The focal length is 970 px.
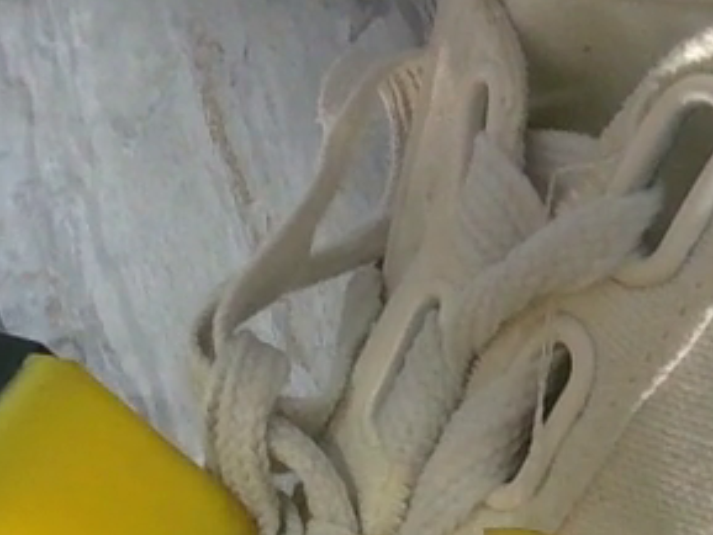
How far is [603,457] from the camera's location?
0.344ft

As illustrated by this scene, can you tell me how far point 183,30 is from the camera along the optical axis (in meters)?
0.320

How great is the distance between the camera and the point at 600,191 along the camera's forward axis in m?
0.105

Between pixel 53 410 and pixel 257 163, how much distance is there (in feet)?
0.551

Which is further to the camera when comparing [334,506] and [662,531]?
[334,506]

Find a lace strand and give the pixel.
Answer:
[450,437]

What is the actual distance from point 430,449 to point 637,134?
0.151ft

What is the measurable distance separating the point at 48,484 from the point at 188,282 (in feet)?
0.692

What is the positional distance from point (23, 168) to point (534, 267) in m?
0.409

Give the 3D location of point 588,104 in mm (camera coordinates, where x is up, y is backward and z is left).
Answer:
(20, -116, -29)

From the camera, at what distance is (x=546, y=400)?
4.37 inches

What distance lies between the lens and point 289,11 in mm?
264

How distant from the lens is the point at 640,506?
0.339 ft

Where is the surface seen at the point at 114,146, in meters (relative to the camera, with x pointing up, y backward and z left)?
(0.047, -0.374, 0.092)

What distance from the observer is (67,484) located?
0.383ft

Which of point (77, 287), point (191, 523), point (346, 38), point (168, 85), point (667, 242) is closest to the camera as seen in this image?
point (667, 242)

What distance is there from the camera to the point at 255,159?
28.4 centimetres

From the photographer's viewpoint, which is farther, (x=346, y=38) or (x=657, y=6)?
(x=346, y=38)
